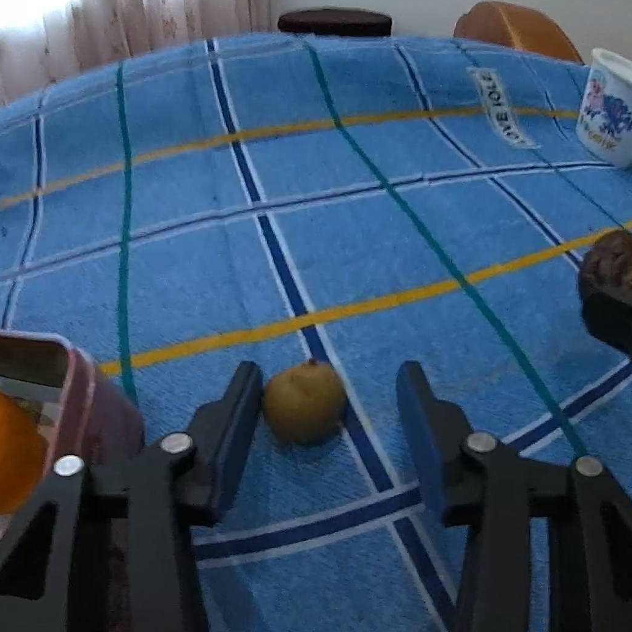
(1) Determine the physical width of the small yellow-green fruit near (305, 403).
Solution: 2.8 cm
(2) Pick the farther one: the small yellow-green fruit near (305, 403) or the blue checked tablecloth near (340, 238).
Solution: the blue checked tablecloth
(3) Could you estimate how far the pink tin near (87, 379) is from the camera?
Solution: 9.0 cm
